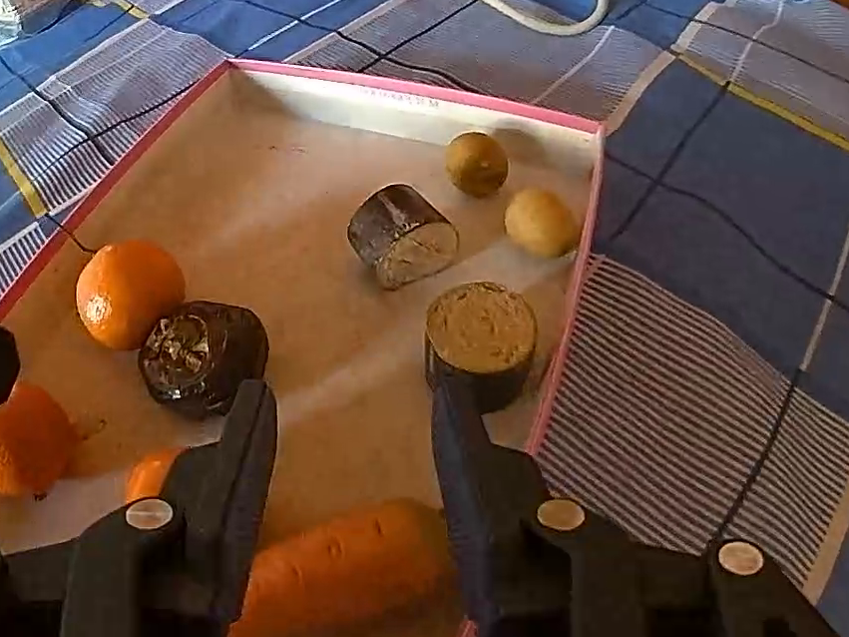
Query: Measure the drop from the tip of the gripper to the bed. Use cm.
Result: 6.5 centimetres.
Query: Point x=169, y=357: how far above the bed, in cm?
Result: 2.9 centimetres.
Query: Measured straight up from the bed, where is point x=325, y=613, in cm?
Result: 2.8 centimetres.
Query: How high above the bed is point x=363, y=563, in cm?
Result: 3.4 centimetres.
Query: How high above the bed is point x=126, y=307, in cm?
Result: 3.6 centimetres.
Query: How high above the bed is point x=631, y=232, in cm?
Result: 0.0 centimetres.
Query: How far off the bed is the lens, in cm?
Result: 18.4 centimetres.
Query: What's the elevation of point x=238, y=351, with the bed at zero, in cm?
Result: 2.7 centimetres.
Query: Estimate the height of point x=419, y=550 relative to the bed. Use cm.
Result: 3.2 centimetres.
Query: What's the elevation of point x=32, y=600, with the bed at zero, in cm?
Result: 11.3 centimetres.
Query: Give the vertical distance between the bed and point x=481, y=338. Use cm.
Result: 3.0 centimetres.
